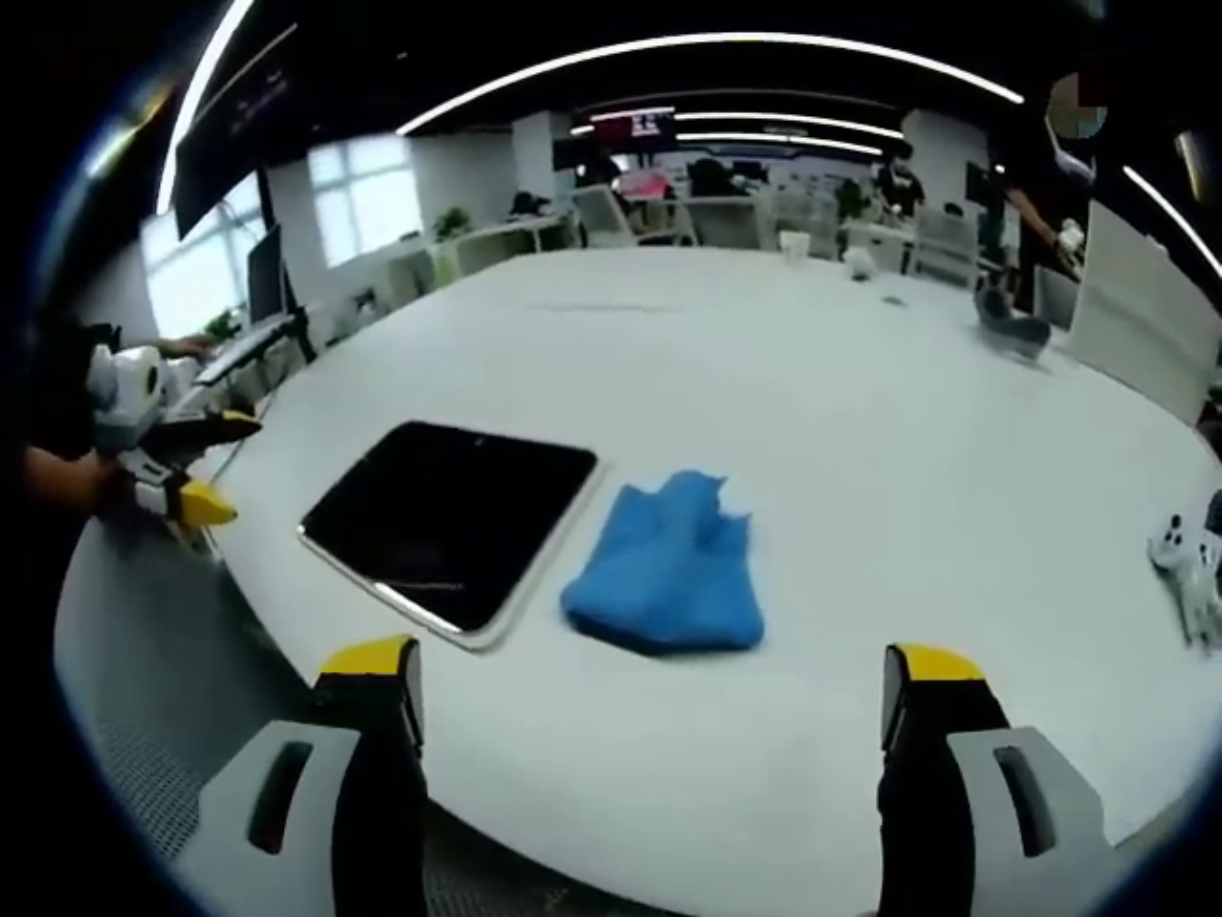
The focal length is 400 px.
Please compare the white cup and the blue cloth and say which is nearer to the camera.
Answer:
The blue cloth.
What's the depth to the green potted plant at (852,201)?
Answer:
2.214 m.
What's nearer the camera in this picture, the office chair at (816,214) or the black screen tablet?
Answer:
The black screen tablet.
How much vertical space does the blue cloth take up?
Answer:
0.024 m.
